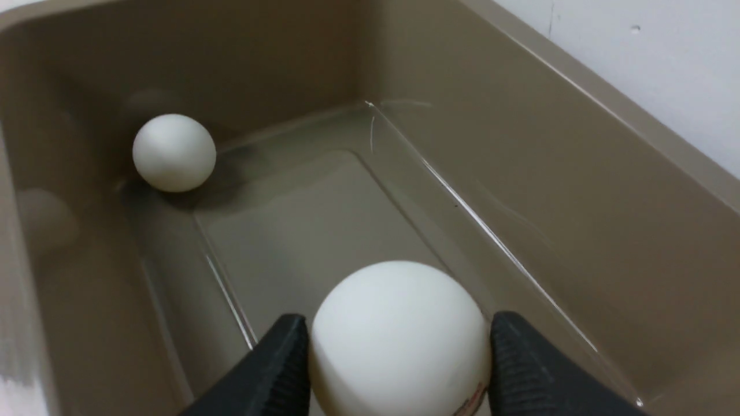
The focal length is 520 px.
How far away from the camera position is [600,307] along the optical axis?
24.3cm

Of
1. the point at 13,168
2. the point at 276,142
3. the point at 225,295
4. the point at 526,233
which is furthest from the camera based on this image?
the point at 276,142

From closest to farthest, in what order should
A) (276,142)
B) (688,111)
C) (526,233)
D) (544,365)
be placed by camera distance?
(544,365) → (688,111) → (526,233) → (276,142)

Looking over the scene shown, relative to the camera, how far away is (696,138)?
214 mm

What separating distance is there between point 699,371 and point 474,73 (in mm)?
166

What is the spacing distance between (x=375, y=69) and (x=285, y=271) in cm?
14.7

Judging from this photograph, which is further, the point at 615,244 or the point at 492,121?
the point at 492,121

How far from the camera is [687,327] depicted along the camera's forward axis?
21.0cm

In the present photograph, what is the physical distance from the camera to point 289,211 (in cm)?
28.5

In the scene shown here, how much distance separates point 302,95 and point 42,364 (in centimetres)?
22.9

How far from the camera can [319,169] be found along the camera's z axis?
1.012 ft

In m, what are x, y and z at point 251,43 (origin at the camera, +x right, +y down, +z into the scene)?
(-0.072, -0.096, 0.289)

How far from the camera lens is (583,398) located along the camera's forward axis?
80 mm

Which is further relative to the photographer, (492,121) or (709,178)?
(492,121)

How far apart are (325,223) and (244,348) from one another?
3.13 inches

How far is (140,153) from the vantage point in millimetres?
269

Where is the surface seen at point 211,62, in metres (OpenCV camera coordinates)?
(-0.091, -0.084, 0.284)

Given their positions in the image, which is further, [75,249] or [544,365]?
[75,249]

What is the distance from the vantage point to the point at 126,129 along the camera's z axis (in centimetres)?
27.9

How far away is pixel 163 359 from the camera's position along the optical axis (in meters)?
0.220

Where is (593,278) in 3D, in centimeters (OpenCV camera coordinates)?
(9.8, 2.8, 24.3)

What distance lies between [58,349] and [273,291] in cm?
11.8

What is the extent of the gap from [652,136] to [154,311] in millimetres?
223
